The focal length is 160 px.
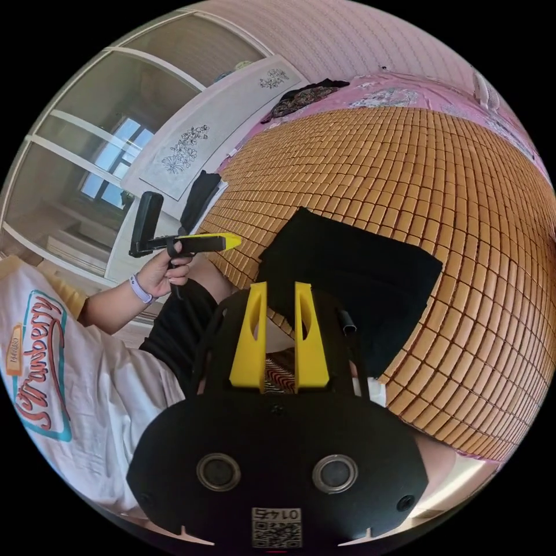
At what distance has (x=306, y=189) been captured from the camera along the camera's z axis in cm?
33.9

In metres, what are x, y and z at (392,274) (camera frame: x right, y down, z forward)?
(0.153, -0.011, 0.186)

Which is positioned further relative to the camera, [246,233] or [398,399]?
[246,233]

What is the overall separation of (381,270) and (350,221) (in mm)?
106

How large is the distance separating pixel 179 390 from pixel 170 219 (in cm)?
117.5

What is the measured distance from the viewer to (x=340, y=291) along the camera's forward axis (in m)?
0.22

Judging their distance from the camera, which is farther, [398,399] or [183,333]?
[183,333]

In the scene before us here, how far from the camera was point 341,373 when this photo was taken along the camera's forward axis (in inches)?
2.33

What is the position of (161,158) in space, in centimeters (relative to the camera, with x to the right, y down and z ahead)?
(-71.6, -75.6, 66.0)

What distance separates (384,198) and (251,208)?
35.4 cm

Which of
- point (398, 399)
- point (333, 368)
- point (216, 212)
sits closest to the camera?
point (333, 368)

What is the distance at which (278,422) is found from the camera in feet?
0.13

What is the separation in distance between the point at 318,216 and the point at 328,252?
0.09m

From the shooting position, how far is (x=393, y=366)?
0.15 metres

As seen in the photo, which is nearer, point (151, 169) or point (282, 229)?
point (282, 229)

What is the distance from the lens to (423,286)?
15.8cm

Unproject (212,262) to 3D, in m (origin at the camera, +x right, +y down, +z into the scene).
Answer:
(-0.209, -0.064, 0.488)

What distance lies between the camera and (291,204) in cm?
35.2

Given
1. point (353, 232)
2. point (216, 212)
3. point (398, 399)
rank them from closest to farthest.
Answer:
point (398, 399) < point (353, 232) < point (216, 212)

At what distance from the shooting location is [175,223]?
1017 mm

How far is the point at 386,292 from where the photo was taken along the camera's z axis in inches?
7.23

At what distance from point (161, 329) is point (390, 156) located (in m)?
0.64

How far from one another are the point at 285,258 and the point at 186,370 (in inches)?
11.36
